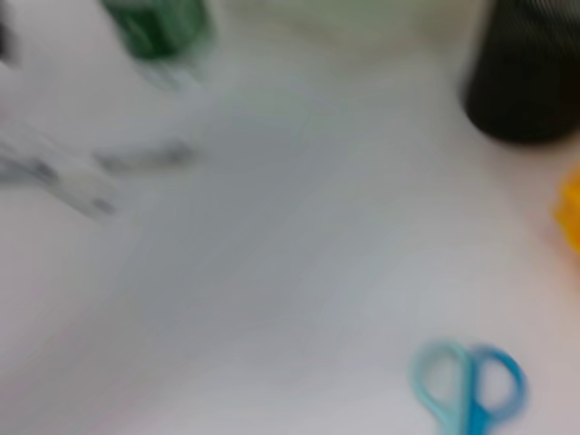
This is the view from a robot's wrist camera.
[request] Let me know the depth of the pen holder near (530, 73).
(1) 13.7 cm (2) 28.5 cm
[reply] (2) 28.5 cm
[request] Given pixel (475, 177) and pixel (171, 123), return the one farther from the camera.
(1) pixel (171, 123) (2) pixel (475, 177)
[reply] (1) pixel (171, 123)
[request] Determine whether pixel (226, 109) is positioned farther from the camera than pixel (434, 194).
(1) Yes (2) No
[reply] (1) Yes
[request] how far away is pixel (490, 47) from the pen holder near (530, 73)
(1) 2.9 cm (2) 1.4 cm
[reply] (1) 2.9 cm
[request] Please report the distance between the lens and pixel (358, 223).
(1) 68.4 cm (2) 32.5 cm
[reply] (2) 32.5 cm
[request] Looking at this photo, what's the depth of pixel (490, 47)?
(1) 44.3 cm (2) 30.1 cm
[reply] (2) 30.1 cm
[request] Is pixel (320, 113) nearer than 16 cm to the camera or not?
(1) Yes (2) No
[reply] (2) No
